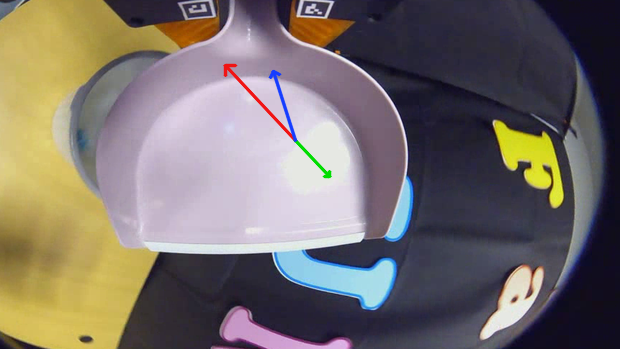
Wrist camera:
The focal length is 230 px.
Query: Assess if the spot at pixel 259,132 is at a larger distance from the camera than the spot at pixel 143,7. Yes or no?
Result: Yes.
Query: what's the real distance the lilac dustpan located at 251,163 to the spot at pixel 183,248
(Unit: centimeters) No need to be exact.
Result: 8 cm.
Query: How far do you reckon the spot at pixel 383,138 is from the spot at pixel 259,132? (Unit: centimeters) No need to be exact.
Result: 8 cm.
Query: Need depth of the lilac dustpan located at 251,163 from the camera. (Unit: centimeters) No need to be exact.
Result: 15 cm.
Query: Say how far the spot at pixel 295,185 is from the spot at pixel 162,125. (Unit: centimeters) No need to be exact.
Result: 10 cm.
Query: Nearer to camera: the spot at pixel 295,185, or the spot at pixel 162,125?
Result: The spot at pixel 162,125.
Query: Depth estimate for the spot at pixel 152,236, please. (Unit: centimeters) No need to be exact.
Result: 13 cm.
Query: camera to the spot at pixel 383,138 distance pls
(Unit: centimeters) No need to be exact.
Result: 14 cm.
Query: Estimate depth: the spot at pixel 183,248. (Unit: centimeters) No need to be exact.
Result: 14 cm.
